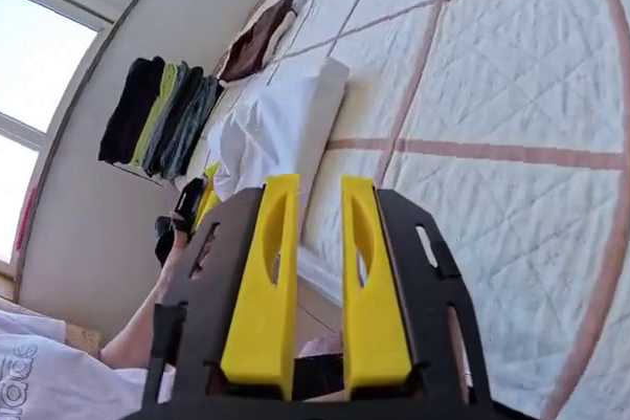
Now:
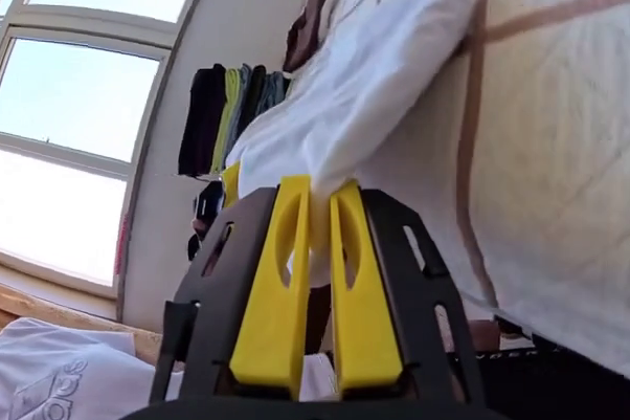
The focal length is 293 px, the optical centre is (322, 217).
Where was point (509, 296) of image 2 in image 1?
hidden
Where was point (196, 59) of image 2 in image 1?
[136, 42]
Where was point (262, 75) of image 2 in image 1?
[198, 77]
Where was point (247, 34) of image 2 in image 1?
[191, 30]
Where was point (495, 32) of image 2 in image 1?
[403, 144]
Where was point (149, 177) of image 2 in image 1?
[63, 153]
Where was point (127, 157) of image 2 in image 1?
[43, 127]
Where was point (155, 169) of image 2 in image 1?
[71, 146]
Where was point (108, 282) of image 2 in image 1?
[6, 258]
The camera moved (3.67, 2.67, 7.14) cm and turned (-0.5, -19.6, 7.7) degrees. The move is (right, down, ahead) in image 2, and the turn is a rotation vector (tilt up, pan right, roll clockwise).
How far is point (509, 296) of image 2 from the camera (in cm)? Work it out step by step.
Match in image 1: hidden, so can't triangulate
Depth ~ 15.3 cm
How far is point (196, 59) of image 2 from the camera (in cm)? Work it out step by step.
Match in image 1: (136, 42)
Lens distortion: too large to triangulate
Depth ~ 113.2 cm
